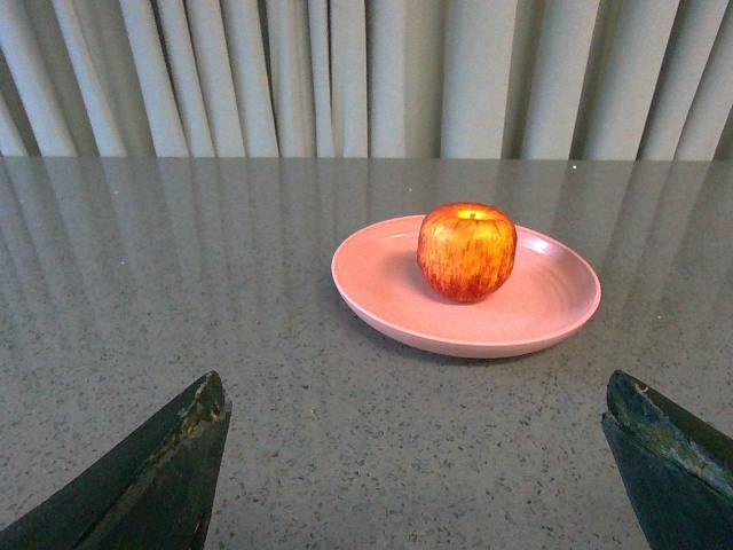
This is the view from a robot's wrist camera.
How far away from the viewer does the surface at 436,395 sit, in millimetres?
Roughly 257 mm.
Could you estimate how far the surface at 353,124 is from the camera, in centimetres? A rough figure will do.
The surface at 353,124 sits about 69 cm away.
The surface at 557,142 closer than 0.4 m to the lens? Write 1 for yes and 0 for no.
0
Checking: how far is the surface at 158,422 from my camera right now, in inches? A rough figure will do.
Close to 3 in.
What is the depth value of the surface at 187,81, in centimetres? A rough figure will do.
Roughly 65 cm from the viewpoint.
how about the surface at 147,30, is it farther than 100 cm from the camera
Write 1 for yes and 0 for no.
0
